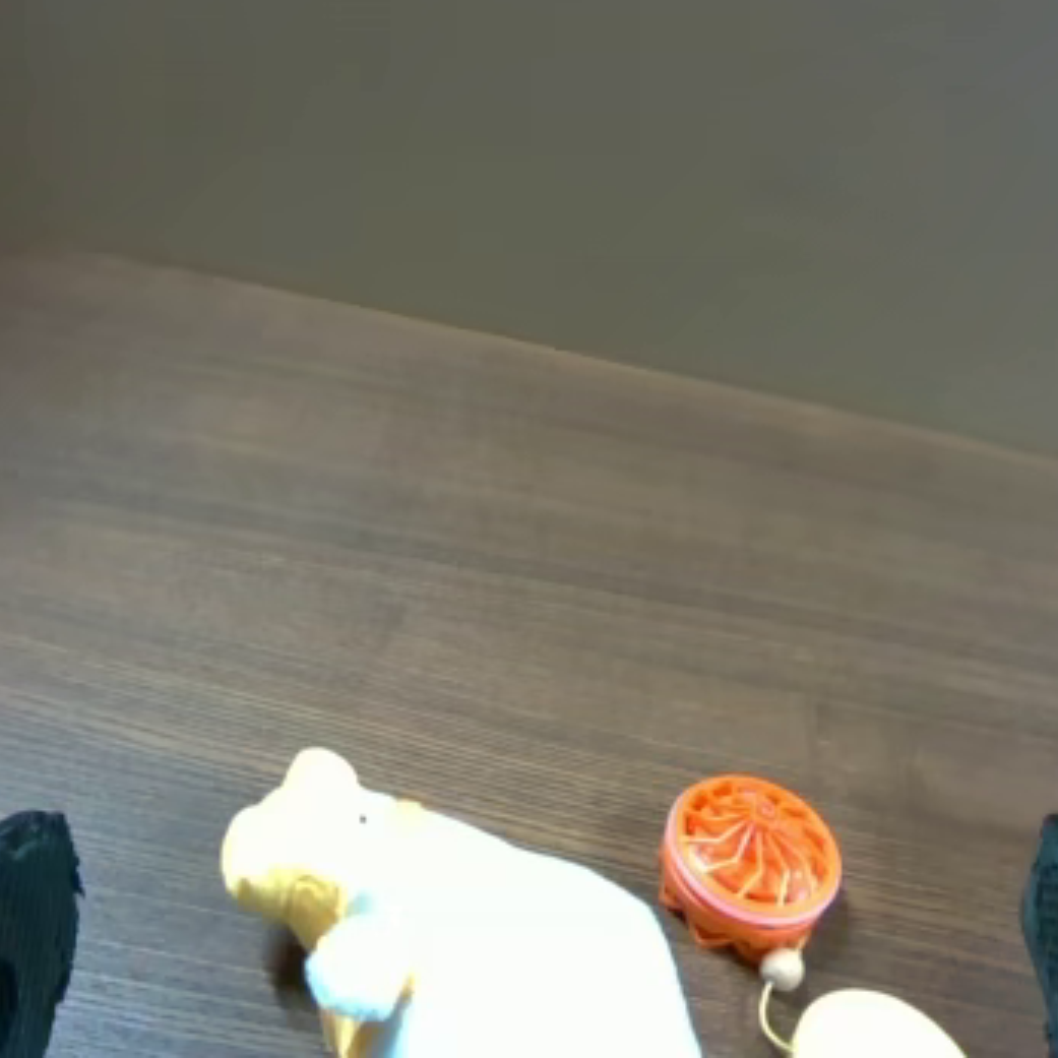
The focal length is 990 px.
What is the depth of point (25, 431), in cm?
45.4
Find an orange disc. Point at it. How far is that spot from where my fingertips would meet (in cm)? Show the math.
Where the fingertips would meet: at (548, 860), depth ≈ 9.5 cm
Orange disc: at (748, 843), depth ≈ 28.9 cm
Ahead = object depth - fingertip depth = 28.9 - 9.5 = 19.4 cm
Right of the fingertips ≈ 5.6 cm
Down from the fingertips ≈ 6.3 cm
Straight-line distance = √(ahead² + right² + down²) = √(19.4² + 5.6² + 6.3²) = 21.2 cm
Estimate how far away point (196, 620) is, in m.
0.36
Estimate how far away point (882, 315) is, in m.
0.59
